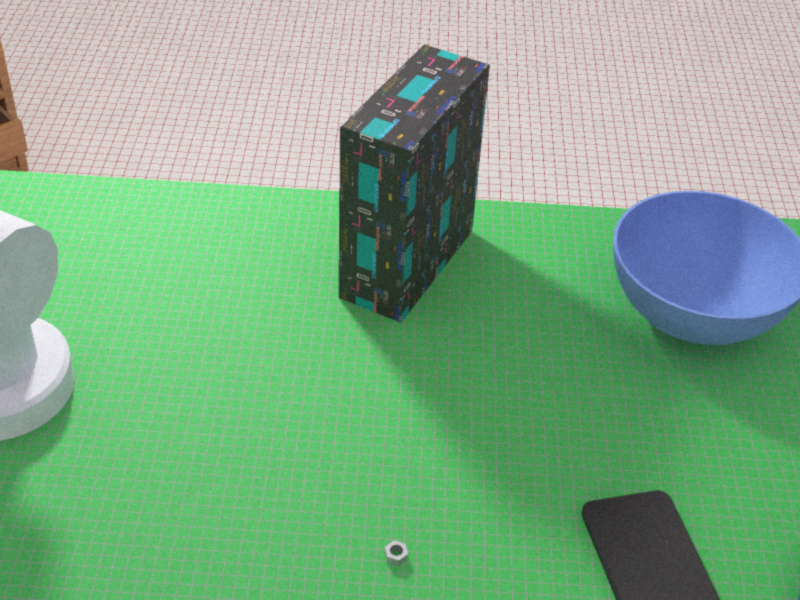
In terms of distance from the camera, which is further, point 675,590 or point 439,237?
point 439,237

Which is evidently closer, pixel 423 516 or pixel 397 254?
pixel 423 516

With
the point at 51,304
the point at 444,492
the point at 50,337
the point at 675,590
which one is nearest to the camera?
the point at 675,590

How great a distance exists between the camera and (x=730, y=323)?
102.2 centimetres

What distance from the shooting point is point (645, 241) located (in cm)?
115.1

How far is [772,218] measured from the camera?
1123mm

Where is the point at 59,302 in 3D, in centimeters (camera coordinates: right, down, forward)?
(-31.8, 0.2, 110.5)

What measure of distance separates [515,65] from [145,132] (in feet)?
2.892

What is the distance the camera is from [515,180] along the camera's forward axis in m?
2.475

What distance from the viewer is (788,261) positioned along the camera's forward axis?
1.110 metres

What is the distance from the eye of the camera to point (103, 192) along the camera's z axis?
1.228 m

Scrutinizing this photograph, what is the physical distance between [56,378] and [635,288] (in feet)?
1.657

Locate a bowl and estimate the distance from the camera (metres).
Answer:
[707,266], 1.162 metres

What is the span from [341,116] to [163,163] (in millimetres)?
412

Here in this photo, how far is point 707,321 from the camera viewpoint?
1.023 m

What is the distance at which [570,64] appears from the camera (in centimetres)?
281.8

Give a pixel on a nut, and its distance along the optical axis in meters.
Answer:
(398,548), 0.915 meters

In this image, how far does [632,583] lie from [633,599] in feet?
0.046

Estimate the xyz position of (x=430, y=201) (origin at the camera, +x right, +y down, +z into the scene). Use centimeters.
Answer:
(2.7, -8.8, 105.7)
